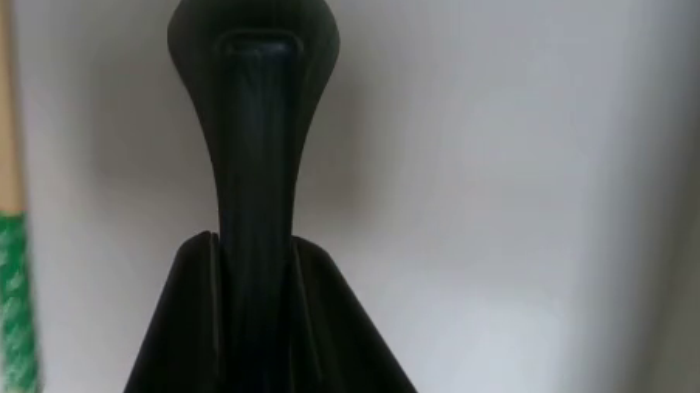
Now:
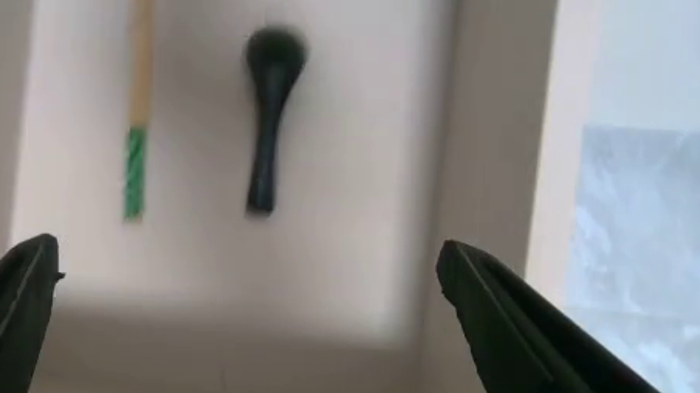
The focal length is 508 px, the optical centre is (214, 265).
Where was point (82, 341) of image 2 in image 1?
out of view
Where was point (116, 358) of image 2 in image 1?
out of view
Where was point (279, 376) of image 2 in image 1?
out of view
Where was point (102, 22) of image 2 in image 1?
out of view
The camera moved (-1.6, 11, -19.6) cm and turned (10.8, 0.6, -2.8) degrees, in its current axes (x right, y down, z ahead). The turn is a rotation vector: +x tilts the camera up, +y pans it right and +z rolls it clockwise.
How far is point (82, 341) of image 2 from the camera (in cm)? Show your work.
Match in image 1: out of view, so can't triangulate
Depth by eye: about 39.5 cm
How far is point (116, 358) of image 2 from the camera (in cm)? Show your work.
Match in image 1: out of view, so can't triangulate
Depth by eye: about 39.6 cm
